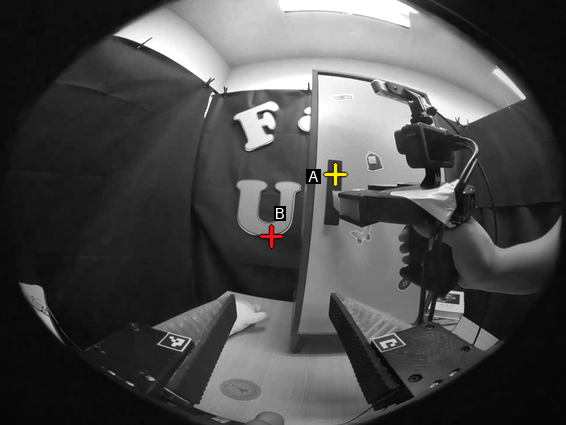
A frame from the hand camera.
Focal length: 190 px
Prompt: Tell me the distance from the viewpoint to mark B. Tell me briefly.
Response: Mark B lies at roughly 32.6 inches from the camera.

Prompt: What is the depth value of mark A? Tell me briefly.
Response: From where the picture was taken, mark A is about 13.6 inches away.

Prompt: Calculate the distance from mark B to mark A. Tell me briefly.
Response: The distance from mark B to mark A is 21.5 inches.

